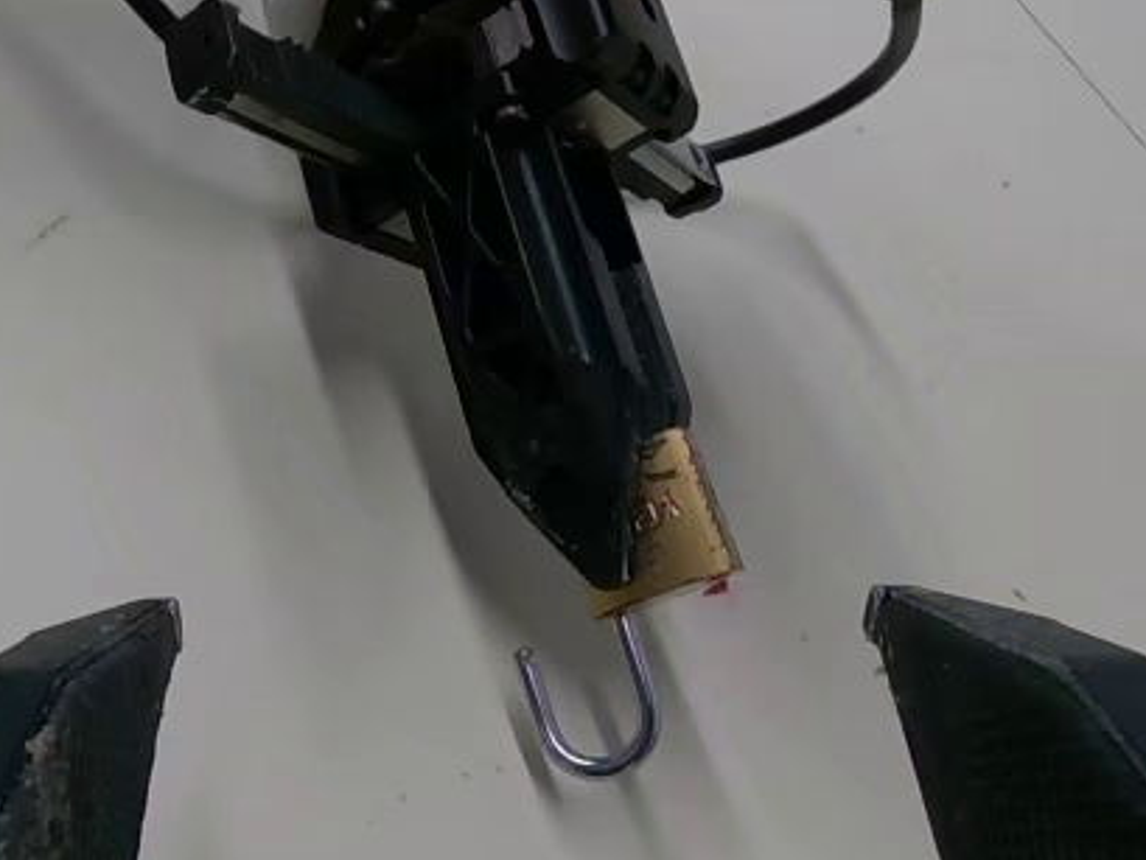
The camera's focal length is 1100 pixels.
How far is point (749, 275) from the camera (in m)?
0.270
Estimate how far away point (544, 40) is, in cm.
16.4
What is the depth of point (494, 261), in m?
0.173
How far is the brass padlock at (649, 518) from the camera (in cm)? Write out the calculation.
Real span ≈ 2.1 cm
Endpoints: (636, 463), (668, 594)
Span in pixels = √((668 - 636)² + (594 - 463)²) = 135 px
Distance = focal length × real span / span in pixels = 1100 × 2.1 / 135 = 17.1 cm
